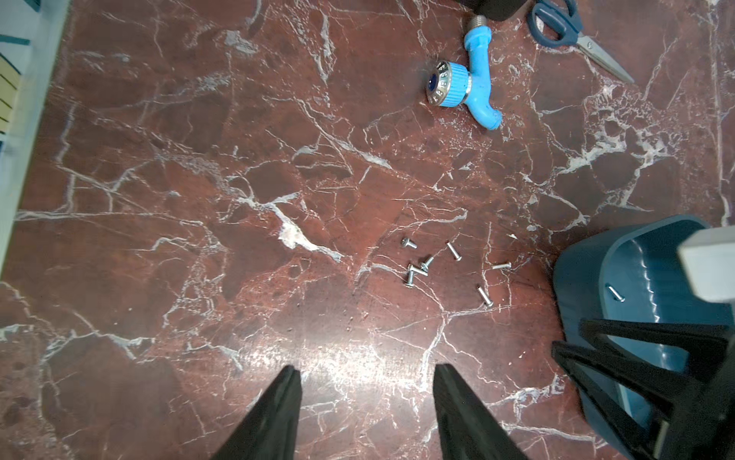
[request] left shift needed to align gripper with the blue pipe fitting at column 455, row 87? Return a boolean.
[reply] False
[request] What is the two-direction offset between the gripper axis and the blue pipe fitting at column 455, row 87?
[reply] 8.7 cm right and 9.1 cm up
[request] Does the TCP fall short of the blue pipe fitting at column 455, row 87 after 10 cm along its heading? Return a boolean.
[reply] True
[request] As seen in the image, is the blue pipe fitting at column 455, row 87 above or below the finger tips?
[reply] Above
